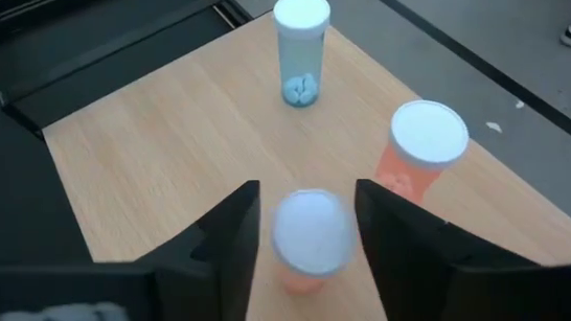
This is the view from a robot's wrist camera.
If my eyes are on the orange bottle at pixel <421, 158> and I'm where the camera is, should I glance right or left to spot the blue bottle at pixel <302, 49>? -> left
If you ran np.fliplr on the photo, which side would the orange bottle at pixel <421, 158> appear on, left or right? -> left
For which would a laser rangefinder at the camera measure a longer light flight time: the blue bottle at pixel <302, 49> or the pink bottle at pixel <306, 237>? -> the blue bottle
